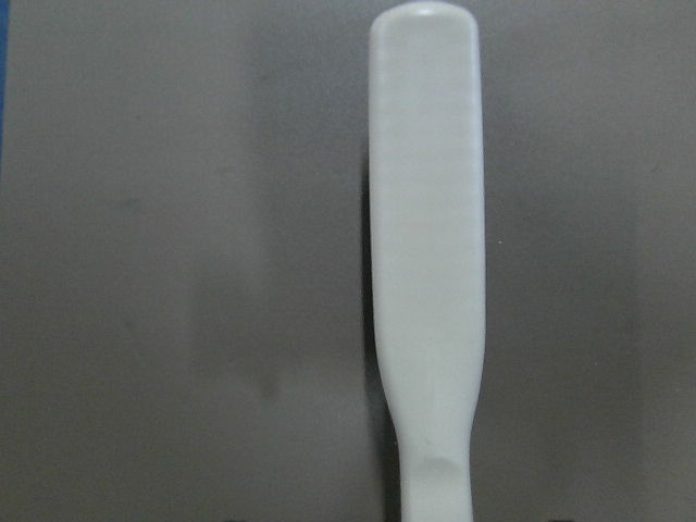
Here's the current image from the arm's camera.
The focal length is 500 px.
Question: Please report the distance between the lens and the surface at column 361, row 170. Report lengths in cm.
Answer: About 23.5 centimeters

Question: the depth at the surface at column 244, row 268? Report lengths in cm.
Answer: About 23.8 centimeters

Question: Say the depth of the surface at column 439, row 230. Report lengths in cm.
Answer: About 18.3 centimeters

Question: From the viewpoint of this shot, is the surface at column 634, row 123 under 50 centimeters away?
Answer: Yes

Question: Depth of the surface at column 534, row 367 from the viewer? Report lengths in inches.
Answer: About 9.0 inches

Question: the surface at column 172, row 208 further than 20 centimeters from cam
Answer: Yes

